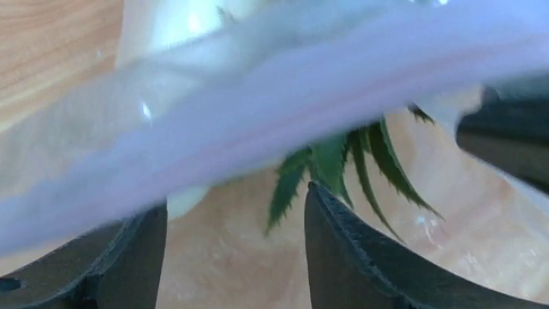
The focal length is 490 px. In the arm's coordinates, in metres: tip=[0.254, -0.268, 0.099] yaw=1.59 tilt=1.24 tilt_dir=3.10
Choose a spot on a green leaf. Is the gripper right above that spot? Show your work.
Green leaf: at (382, 149)
Spot straight below the gripper: (204, 234)
Gap right in the image ~ 0.092 m
Gap up in the image ~ 0.047 m
Image right, in the arm's axes = (cos(yaw), sin(yaw)) = (cos(1.59), sin(1.59)) = (-0.019, 1.000)
Image up, in the arm's axes = (-sin(yaw), cos(yaw)) = (-1.000, -0.019)
Move = gap right * image right + gap up * image up = 0.092 * (-0.019, 1.000) + 0.047 * (-1.000, -0.019) = (-0.049, 0.091) m
Goal = tip + move = (0.254, -0.268) + (-0.049, 0.091) = (0.205, -0.177) m
Distance to move = sqrt((-0.049)**2 + 0.091**2) = 0.103 m
Lined up (within 0.02 m)? 0.103 >= 0.02, so no
